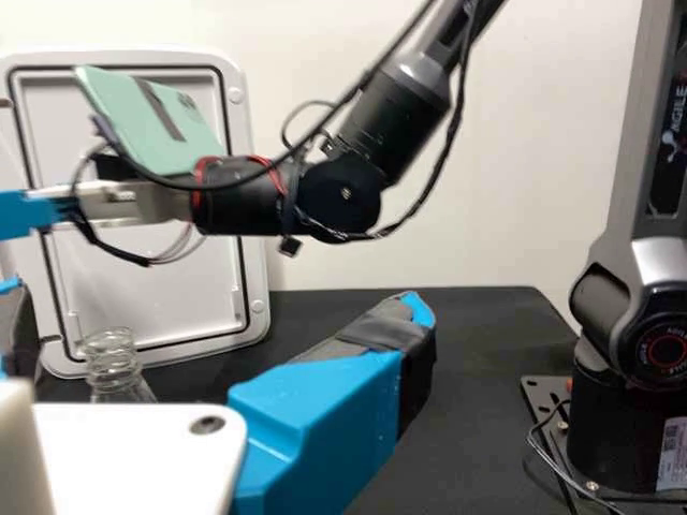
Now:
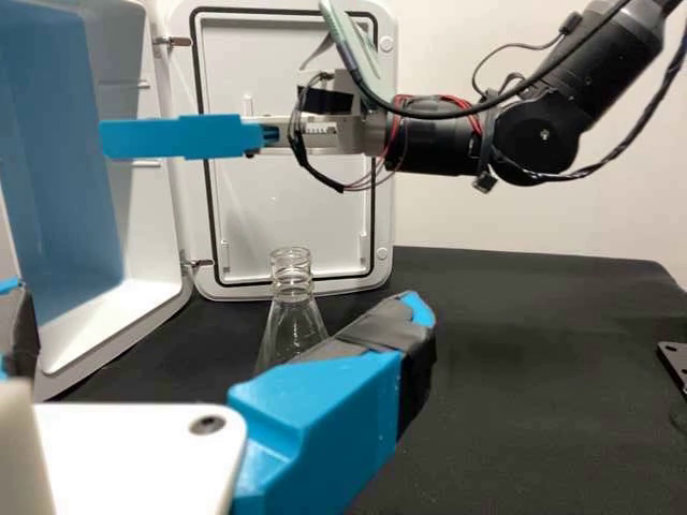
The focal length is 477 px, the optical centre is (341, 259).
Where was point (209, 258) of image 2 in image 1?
[56, 332]
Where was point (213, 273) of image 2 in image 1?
[62, 348]
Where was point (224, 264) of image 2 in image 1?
[75, 337]
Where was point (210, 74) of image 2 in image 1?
[37, 135]
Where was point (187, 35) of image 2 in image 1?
[4, 96]
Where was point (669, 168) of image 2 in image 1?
[530, 199]
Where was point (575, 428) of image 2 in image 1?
[429, 488]
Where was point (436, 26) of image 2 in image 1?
[297, 74]
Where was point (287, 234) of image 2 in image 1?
[147, 297]
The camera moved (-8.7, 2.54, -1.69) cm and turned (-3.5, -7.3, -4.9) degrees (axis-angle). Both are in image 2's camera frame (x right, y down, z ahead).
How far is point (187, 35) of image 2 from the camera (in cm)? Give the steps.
Match in image 1: (4, 96)
Lens distortion: too large to triangulate
Depth by eye: about 52.4 cm
